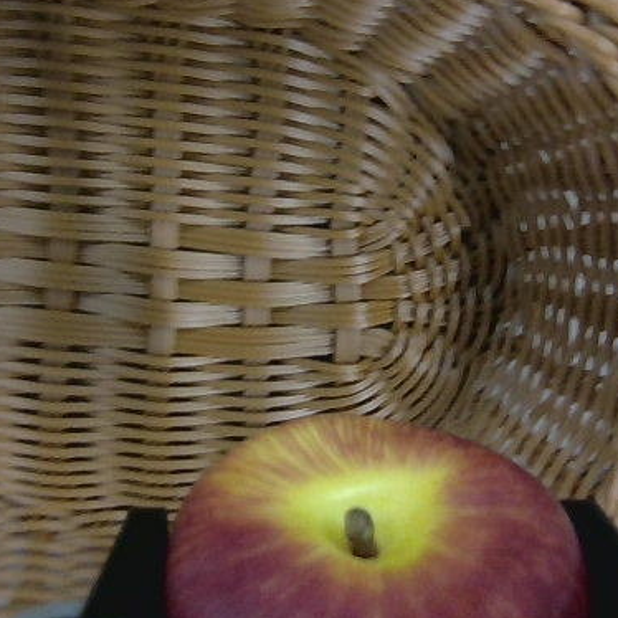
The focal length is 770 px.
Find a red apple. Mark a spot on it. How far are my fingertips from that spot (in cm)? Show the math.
Where the fingertips would meet: at (359, 535), depth ~ 16.0 cm
Red apple: at (455, 554), depth ~ 12.4 cm
Ahead = object depth - fingertip depth = 12.4 - 16.0 = -3.6 cm
Right of the fingertips ~ 1.3 cm
Down from the fingertips ~ -1.0 cm
Total distance = sqrt(ahead**2 + right**2 + down**2) = sqrt((-3.6)**2 + 1.3**2 + (-1.0)**2) = 4.0 cm
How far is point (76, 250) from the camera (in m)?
0.240
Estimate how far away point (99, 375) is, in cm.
24.8
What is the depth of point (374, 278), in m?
0.254
